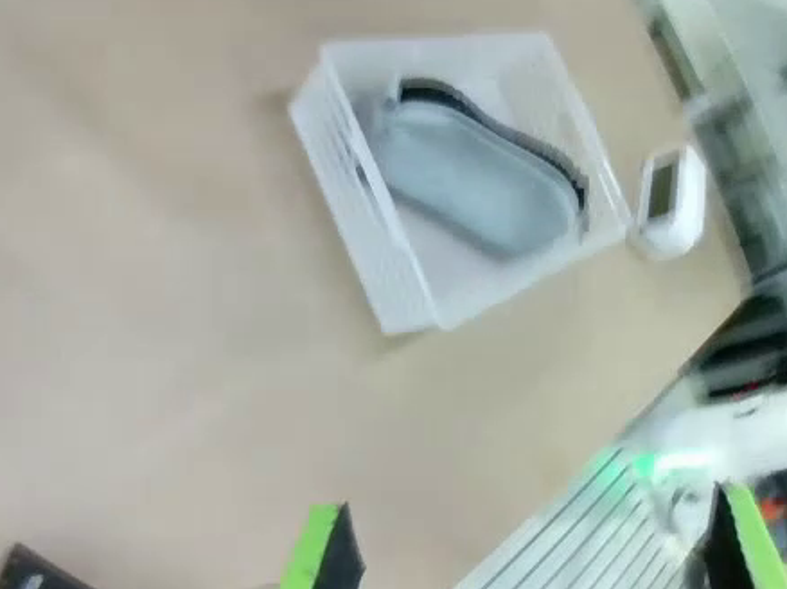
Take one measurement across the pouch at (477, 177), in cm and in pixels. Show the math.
Real span ~ 21.9 cm
Edges: (363, 108), (578, 238)
Span in the image = sqrt((578 - 363)**2 + (238 - 108)**2) = 251 px
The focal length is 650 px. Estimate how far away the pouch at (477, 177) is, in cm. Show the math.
Distance = focal length * real span / span in the image = 650 * 21.9 / 251 = 56.7 cm
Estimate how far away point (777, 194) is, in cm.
175.1
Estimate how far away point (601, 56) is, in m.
0.849
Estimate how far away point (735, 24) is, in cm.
175.0
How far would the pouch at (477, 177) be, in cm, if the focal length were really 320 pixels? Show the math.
Distance = focal length * real span / span in the image = 320 * 21.9 / 251 = 27.9 cm
